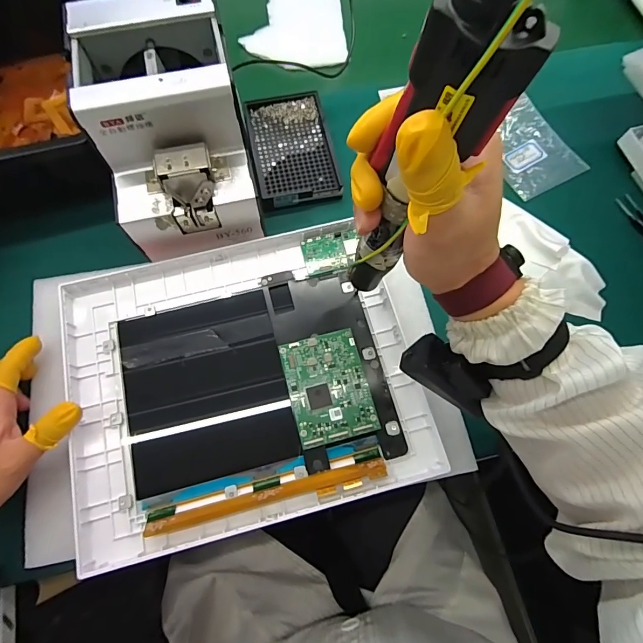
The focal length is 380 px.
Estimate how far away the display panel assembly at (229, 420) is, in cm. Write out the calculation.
Edges: (71, 492), (424, 393)
Physical size ≈ 33.7 cm
Apparent size = √((424 − 71)² + (492 − 393)²) = 367 px
Distance = focal length × physical size / apparent size = 380 × 33.7 / 367 = 34.9 cm
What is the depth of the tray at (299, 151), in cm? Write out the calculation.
Edges: (282, 97), (303, 205)
Physical size ≈ 12.6 cm
Apparent size = √((303 − 282)² + (205 − 97)²) = 110 px
Distance = focal length × physical size / apparent size = 380 × 12.6 / 110 = 43.5 cm
